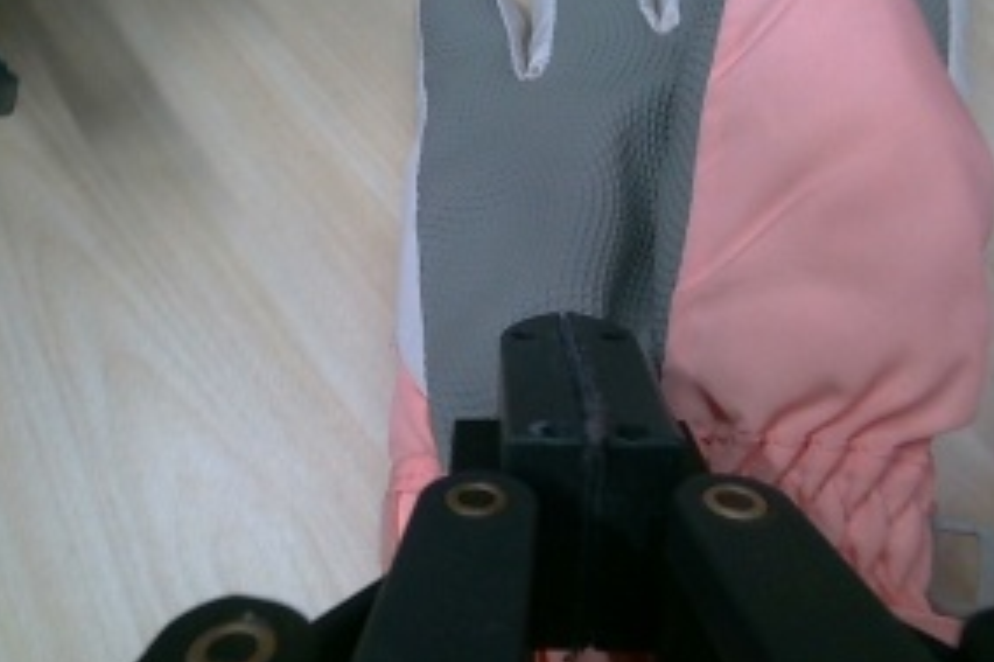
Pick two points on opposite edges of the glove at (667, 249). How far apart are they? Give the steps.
Actual size ~ 8.8 cm
Edges: (408, 230), (980, 272)
Size in pixels = sqrt((980 - 408)**2 + (272 - 230)**2) = 574 px
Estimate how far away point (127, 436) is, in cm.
16.5
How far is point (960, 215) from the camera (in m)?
0.085
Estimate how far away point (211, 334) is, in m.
0.170
